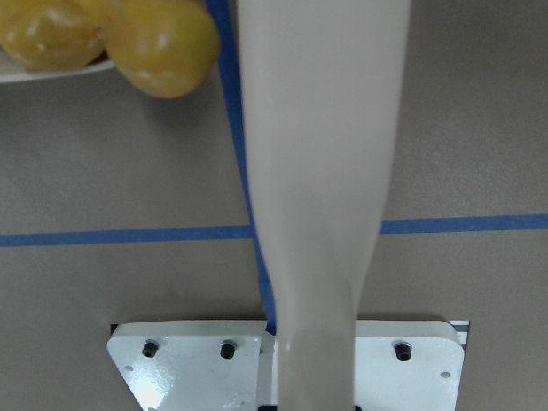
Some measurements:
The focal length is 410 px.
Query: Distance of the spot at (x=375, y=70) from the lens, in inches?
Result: 5.7 inches
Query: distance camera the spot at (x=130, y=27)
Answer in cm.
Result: 13.4 centimeters
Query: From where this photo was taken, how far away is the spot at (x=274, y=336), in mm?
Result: 282 millimeters
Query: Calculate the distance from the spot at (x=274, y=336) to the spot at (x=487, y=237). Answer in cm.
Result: 14.9 centimeters
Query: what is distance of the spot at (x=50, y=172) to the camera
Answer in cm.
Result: 24.1 centimeters
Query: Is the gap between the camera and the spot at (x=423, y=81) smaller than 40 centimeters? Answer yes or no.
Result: Yes
